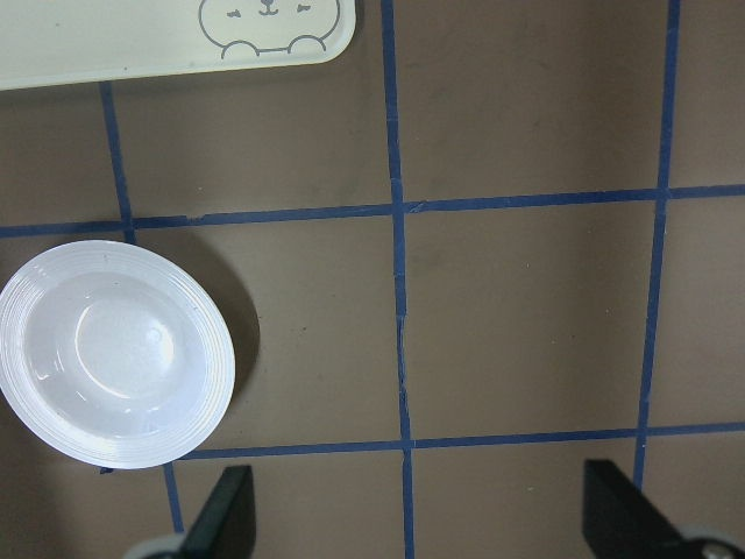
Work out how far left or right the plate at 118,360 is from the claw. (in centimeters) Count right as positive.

-25.8

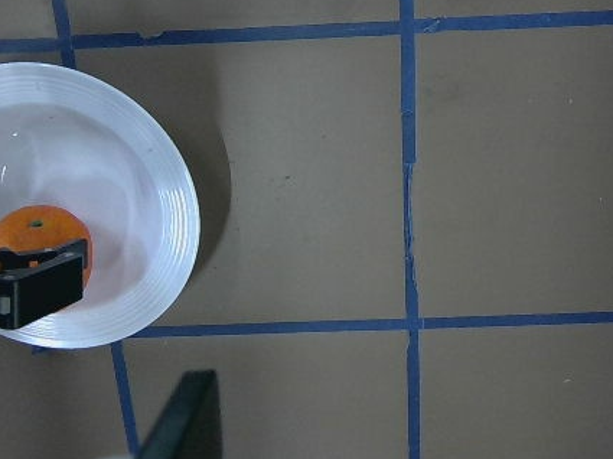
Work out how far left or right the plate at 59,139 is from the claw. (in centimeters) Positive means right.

-23.8

